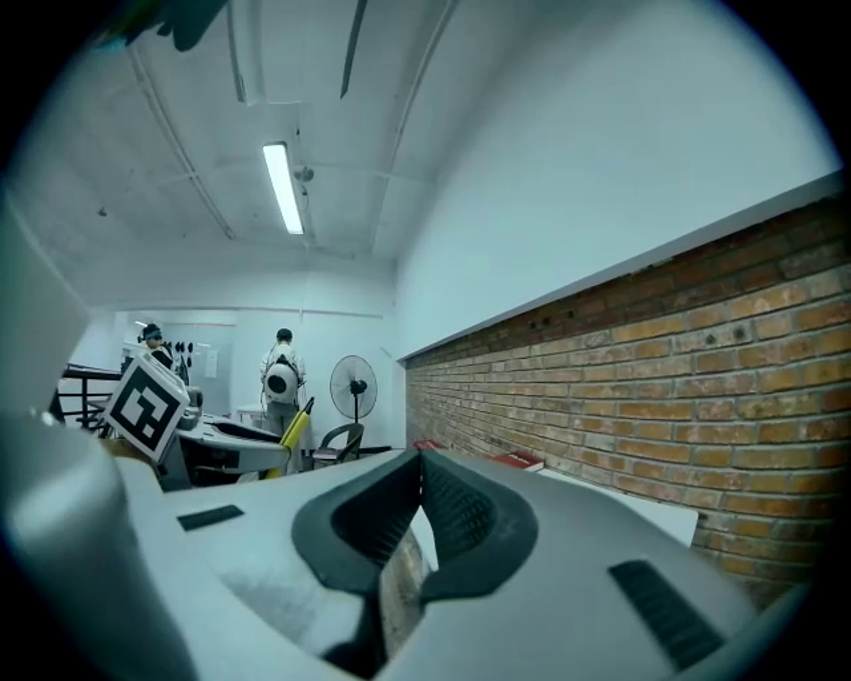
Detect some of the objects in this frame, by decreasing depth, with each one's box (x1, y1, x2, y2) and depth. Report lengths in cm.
- standing fan: [330, 355, 378, 423]; 231.2 cm
- black chair: [310, 423, 364, 470]; 152.0 cm
- red box: [492, 451, 544, 472]; 73.5 cm

